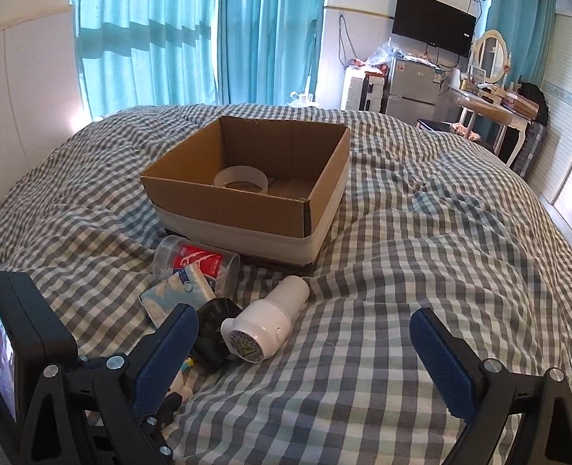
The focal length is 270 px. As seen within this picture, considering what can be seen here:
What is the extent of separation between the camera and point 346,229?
34.6 cm

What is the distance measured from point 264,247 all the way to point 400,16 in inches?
90.34

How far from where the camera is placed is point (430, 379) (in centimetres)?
12.3

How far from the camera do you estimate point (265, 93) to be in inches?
88.59

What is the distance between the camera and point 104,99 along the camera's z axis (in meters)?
0.951

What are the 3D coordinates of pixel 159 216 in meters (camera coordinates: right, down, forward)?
(-0.172, -0.022, 0.330)

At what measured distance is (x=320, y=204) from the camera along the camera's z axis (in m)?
0.262

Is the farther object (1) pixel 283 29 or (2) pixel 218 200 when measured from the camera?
(1) pixel 283 29

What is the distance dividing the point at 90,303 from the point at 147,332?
0.068 m

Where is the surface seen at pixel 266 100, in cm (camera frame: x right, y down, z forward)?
(-20.3, -125.0, 230.5)

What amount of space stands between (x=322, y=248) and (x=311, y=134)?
0.552ft

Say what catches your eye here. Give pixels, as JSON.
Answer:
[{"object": "box", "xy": [254, 193]}]

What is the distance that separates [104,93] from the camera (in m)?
0.939

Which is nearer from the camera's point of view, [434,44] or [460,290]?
[460,290]

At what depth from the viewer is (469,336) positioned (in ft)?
0.483

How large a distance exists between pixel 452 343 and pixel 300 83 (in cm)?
251.9

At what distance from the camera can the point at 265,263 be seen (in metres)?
0.307
